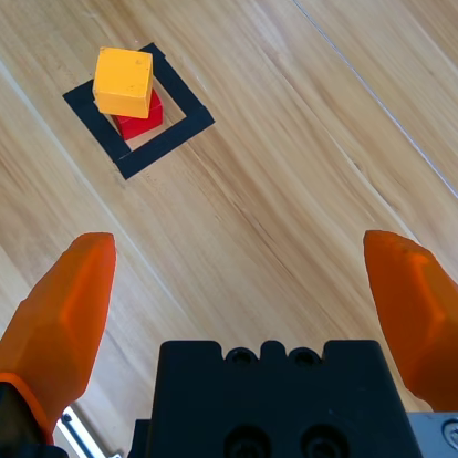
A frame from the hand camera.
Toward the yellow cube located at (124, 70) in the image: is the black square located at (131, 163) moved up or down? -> Up
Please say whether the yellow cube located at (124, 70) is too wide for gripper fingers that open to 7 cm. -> No
